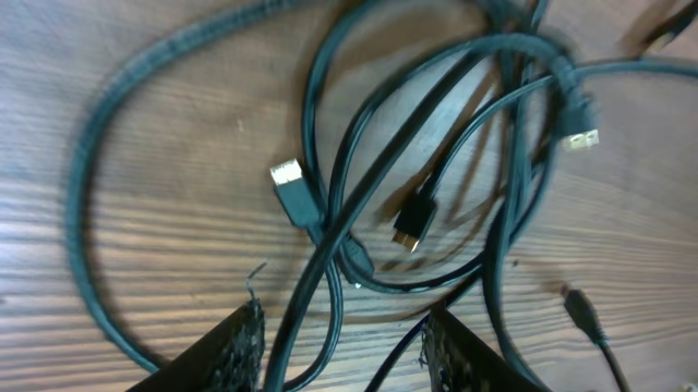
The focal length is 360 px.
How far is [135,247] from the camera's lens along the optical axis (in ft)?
0.436

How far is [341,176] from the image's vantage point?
0.150m

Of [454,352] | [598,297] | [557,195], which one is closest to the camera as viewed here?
[454,352]

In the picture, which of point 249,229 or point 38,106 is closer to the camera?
point 38,106

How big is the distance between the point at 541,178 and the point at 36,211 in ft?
0.774

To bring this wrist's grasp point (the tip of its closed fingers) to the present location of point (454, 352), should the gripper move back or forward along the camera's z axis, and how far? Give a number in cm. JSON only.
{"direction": "back", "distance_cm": 2.4}

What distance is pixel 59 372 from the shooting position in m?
0.143

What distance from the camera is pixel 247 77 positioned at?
12.2 cm

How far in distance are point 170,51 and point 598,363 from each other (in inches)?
19.80

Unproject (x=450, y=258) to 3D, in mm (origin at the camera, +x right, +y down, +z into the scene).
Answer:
(60, 36, 209)

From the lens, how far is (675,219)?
310mm

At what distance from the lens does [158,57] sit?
109 mm

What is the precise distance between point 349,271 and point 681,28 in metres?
0.227

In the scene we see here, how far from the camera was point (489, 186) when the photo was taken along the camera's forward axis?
19.5cm

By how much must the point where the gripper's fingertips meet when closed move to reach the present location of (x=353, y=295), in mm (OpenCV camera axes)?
(3, 19, 95)

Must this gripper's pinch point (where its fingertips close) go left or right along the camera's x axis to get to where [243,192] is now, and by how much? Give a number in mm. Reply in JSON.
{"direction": "left", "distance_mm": 41}

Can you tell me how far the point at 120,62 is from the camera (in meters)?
0.106

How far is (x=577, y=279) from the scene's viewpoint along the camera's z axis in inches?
11.26

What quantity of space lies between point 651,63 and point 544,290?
0.167 meters

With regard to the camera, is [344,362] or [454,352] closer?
[454,352]

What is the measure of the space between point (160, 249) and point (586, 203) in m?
0.259

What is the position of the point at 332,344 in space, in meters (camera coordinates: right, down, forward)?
(-0.009, 0.078, 0.186)

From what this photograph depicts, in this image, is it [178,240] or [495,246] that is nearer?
[178,240]

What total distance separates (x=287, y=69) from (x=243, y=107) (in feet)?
0.068

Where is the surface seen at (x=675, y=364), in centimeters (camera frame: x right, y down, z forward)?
(50.0, 25.7, 53.8)

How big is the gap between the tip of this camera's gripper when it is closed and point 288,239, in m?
0.070

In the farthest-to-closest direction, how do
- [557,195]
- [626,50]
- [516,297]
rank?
[516,297] → [557,195] → [626,50]
